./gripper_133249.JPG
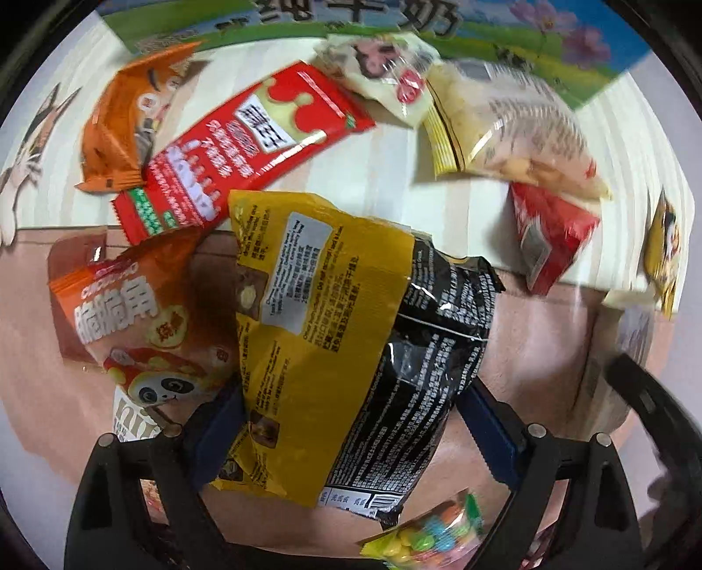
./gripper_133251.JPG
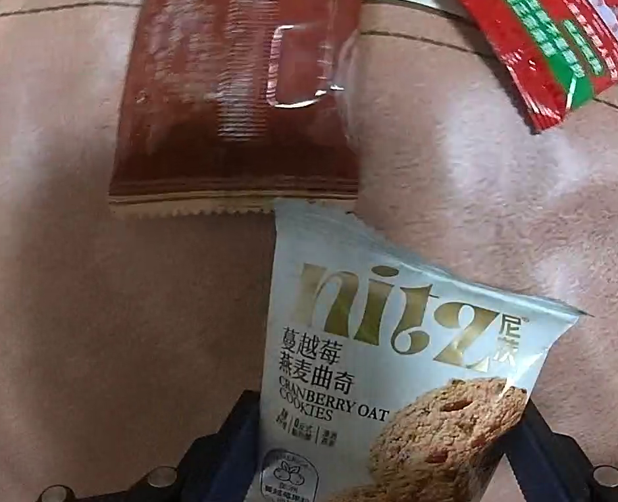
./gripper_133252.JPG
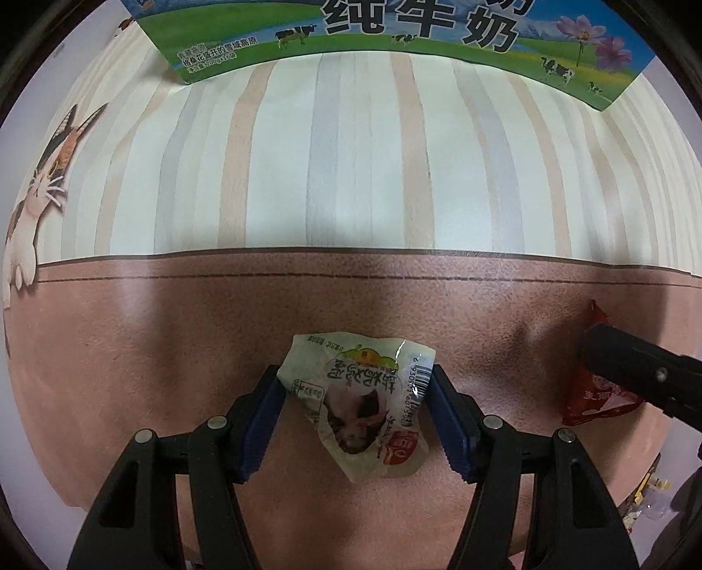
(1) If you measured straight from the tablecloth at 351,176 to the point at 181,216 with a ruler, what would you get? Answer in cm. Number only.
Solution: 8.7
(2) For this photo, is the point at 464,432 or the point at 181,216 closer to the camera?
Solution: point at 464,432
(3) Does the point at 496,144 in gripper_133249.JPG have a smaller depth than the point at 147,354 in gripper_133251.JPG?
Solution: Yes.
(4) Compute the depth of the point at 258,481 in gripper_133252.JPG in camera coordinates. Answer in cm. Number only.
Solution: 11.4
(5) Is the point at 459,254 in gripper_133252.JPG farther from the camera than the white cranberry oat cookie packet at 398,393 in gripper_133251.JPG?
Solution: Yes.
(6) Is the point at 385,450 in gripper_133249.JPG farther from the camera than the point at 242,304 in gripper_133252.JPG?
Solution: No.
